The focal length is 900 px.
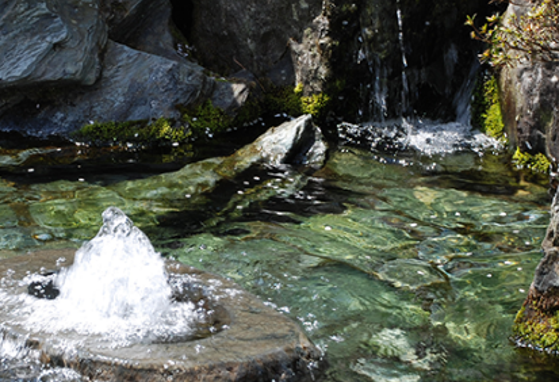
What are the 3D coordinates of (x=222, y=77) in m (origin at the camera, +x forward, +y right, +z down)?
(12.46, -0.79, -1.55)

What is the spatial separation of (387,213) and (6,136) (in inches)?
206

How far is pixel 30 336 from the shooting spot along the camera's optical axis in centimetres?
544

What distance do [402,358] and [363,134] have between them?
5909 mm

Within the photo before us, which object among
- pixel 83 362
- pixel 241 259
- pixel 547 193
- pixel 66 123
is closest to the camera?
pixel 83 362

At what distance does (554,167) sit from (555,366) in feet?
13.2

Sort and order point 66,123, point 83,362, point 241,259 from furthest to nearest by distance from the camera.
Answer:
point 66,123 > point 241,259 > point 83,362

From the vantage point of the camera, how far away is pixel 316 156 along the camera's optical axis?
10.5m

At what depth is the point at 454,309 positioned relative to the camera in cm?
691

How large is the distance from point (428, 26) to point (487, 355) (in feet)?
22.4

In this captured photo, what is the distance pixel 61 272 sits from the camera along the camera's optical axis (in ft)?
21.1

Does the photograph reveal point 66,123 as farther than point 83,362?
Yes

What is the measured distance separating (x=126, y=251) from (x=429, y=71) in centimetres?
702

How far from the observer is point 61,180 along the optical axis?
9.74 meters

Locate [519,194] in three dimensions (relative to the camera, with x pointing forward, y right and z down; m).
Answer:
(9.52, 2.41, 0.04)

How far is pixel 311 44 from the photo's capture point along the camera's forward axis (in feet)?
40.0

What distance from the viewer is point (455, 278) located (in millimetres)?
7462

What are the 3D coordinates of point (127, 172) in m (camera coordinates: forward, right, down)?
(10.21, -1.73, -0.21)

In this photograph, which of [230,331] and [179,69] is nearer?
[230,331]

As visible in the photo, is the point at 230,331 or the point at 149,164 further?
the point at 149,164

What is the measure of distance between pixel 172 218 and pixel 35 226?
132 cm

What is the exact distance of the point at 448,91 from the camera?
1245 centimetres

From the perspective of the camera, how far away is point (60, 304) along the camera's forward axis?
6007mm
